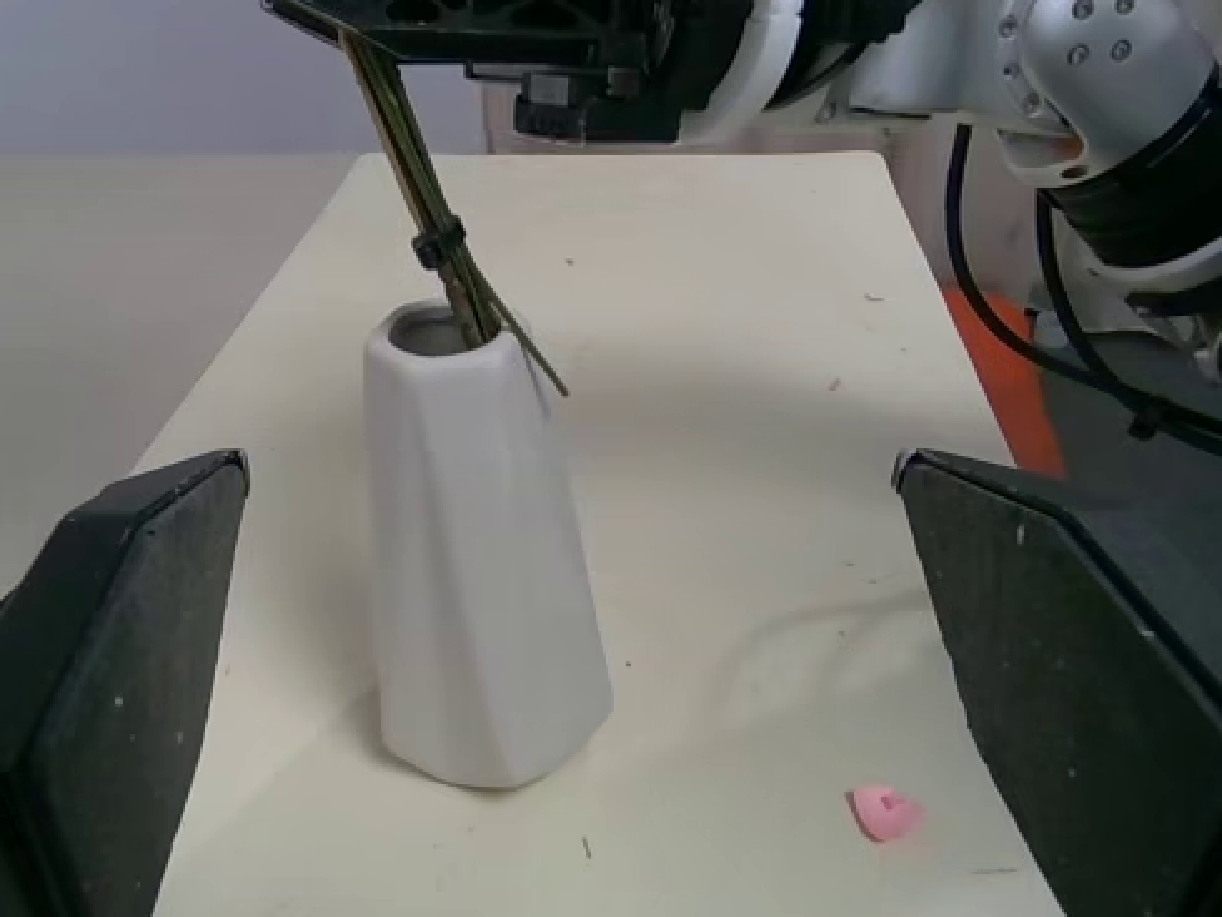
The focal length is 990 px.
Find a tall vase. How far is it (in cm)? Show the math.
Pixel: (489, 650)
Endpoints: (374, 553), (578, 535)
Apparent size = sqrt((578 - 374)^2 + (553 - 535)^2) = 205 px
Actual size ≈ 6.0 cm
Depth = focal length * actual size / apparent size = 990 * 6.0 / 205 = 29.0 cm
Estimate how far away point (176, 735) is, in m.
0.081
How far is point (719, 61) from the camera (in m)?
0.226
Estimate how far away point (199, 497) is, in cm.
8.8
